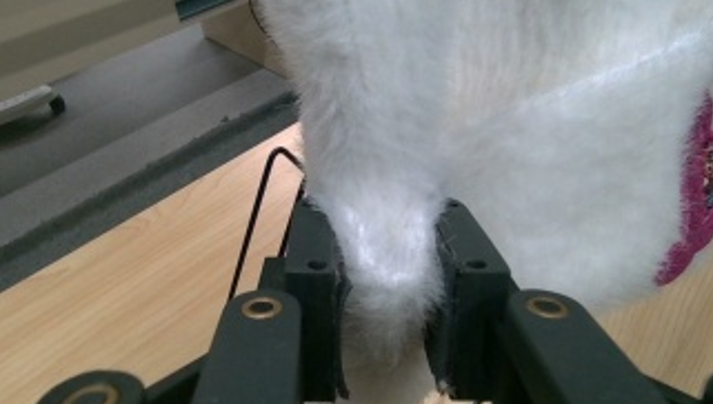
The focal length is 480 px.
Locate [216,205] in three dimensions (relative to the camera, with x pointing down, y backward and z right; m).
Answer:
(0.003, -0.465, -0.138)

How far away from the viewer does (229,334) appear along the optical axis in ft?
0.21

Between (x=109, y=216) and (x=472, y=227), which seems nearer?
(x=472, y=227)

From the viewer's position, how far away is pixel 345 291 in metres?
0.09

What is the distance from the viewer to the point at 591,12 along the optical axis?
0.12 metres

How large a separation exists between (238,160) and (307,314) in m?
0.46

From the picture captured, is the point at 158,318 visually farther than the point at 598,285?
Yes

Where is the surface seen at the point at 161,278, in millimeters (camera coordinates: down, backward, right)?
(66, -401, -168)

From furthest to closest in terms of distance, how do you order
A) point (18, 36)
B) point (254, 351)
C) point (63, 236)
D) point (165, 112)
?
point (165, 112) → point (63, 236) → point (18, 36) → point (254, 351)

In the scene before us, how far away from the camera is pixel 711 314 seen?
1.239ft

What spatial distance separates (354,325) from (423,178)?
3.2 cm

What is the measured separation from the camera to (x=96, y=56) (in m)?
1.25

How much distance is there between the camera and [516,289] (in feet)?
0.26

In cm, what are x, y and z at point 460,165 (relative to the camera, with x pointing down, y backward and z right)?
(-0.9, -11.5, 2.4)

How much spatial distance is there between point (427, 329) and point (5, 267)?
55.75 inches

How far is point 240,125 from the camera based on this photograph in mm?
1621

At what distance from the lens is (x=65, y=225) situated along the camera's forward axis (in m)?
1.26

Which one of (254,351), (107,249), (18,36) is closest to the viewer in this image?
(254,351)

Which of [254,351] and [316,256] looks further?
[316,256]

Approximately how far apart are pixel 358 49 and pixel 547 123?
2.45 inches

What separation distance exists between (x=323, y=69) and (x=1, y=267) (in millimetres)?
1420

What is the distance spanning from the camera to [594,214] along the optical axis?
0.498 ft

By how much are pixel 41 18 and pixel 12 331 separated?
1040mm
